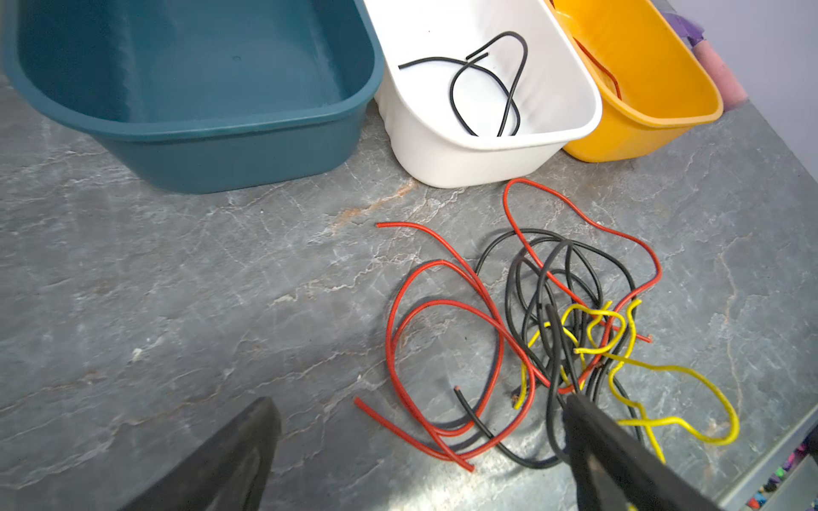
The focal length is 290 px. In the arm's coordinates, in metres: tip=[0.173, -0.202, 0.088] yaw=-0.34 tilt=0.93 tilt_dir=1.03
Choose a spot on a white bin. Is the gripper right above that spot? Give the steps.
White bin: at (450, 158)
Going straight down, the gripper lands at: (374, 409)
Offset right in the picture ≈ 0.033 m
Offset up in the picture ≈ 0.135 m
Picture right, in the arm's axes = (cos(yaw), sin(yaw)) = (cos(-0.34), sin(-0.34)) = (0.943, -0.333)
Picture up, in the arm's axes = (-sin(yaw), cos(yaw)) = (0.333, 0.943)
Move = offset right * picture right + offset up * picture up = 0.033 * (0.943, -0.333) + 0.135 * (0.333, 0.943) = (0.076, 0.116) m
New position = tip + move = (0.173, -0.202) + (0.076, 0.116) = (0.249, -0.086) m
Distance to move = sqrt(0.076^2 + 0.116^2) = 0.139 m
Lined up (within 0.02 m)? 0.139 >= 0.02, so no
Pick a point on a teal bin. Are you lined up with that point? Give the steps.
Teal bin: at (220, 93)
Going straight down, the gripper lands at: (374, 409)
Offset right in the picture ≈ -0.124 m
Offset up in the picture ≈ 0.191 m
Picture right, in the arm's axes = (cos(yaw), sin(yaw)) = (cos(-0.34), sin(-0.34)) = (0.943, -0.333)
Picture up, in the arm's axes = (-sin(yaw), cos(yaw)) = (0.333, 0.943)
Move = offset right * picture right + offset up * picture up = -0.124 * (0.943, -0.333) + 0.191 * (0.333, 0.943) = (-0.053, 0.221) m
New position = tip + move = (0.173, -0.202) + (-0.053, 0.221) = (0.120, 0.019) m
Distance to move = sqrt((-0.053)^2 + 0.221^2) = 0.227 m
Lined up (within 0.02 m)? 0.227 >= 0.02, so no
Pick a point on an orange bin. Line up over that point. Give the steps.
Orange bin: at (632, 50)
Going straight down, the gripper lands at: (374, 409)
Offset right in the picture ≈ 0.271 m
Offset up in the picture ≈ 0.342 m
Picture right, in the arm's axes = (cos(yaw), sin(yaw)) = (cos(-0.34), sin(-0.34)) = (0.943, -0.333)
Picture up, in the arm's axes = (-sin(yaw), cos(yaw)) = (0.333, 0.943)
Move = offset right * picture right + offset up * picture up = 0.271 * (0.943, -0.333) + 0.342 * (0.333, 0.943) = (0.369, 0.232) m
New position = tip + move = (0.173, -0.202) + (0.369, 0.232) = (0.542, 0.030) m
Distance to move = sqrt(0.369^2 + 0.232^2) = 0.436 m
Lined up before moving (within 0.02 m)? 0.436 >= 0.02, so no
